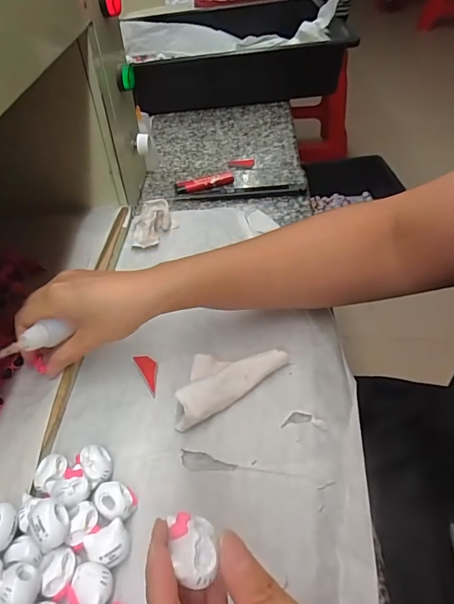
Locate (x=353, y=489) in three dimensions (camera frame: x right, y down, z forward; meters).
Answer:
(0.076, 0.117, 0.302)

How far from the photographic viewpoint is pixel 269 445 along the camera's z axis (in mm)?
317

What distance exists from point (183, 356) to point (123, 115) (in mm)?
298

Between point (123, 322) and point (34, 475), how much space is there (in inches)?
4.68

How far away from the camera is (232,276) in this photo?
1.118ft

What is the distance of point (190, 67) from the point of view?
0.66 metres

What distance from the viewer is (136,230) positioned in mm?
475

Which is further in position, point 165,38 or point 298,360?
point 165,38

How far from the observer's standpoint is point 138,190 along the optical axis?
539mm

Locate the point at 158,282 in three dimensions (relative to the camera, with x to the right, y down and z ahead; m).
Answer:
(-0.052, -0.016, 0.316)

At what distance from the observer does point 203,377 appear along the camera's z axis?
339mm

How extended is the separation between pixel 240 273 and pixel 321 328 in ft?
0.30

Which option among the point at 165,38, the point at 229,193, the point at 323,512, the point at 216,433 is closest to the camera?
the point at 323,512

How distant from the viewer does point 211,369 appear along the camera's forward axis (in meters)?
0.34

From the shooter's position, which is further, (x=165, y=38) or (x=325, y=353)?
(x=165, y=38)

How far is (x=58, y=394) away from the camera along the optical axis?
1.075ft

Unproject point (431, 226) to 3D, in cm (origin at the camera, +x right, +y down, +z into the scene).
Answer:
(14.6, -5.8, 33.9)

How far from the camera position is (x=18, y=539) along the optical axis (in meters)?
0.26

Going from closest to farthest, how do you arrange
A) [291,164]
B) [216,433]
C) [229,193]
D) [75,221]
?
[216,433], [75,221], [229,193], [291,164]

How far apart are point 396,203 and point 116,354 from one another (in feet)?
0.85

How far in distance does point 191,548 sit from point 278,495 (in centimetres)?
12.2

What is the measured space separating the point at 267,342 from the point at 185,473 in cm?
12.7

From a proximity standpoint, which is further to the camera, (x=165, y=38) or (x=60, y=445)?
(x=165, y=38)
